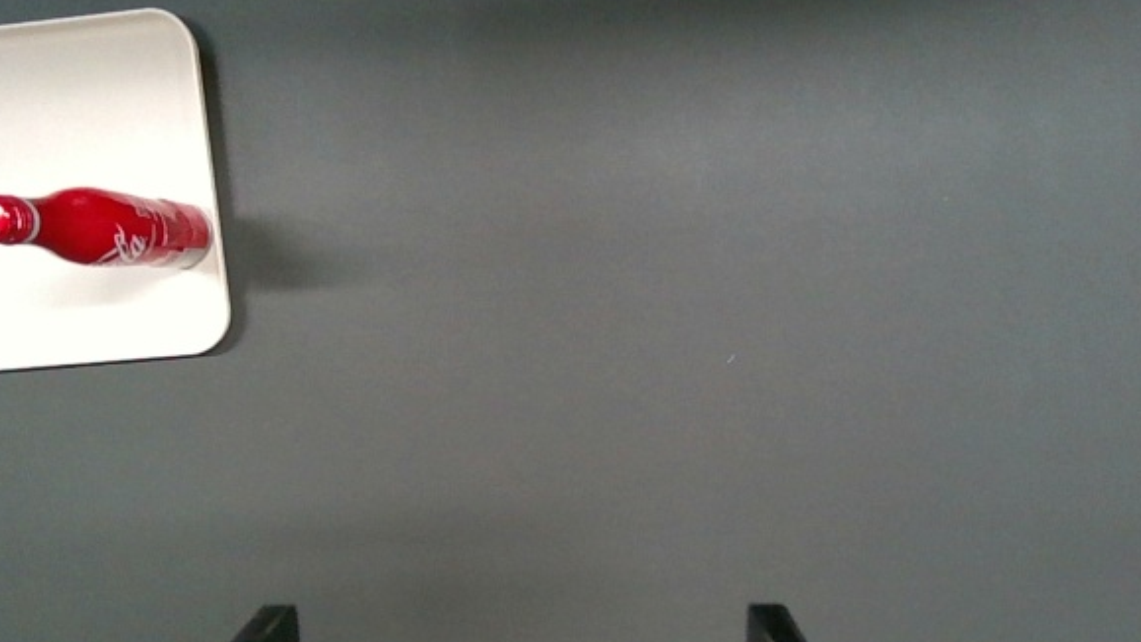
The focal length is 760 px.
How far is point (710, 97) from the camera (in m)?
0.566
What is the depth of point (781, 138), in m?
0.566
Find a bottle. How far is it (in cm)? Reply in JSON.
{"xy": [91, 227], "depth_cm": 47.2}
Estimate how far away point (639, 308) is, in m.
0.586
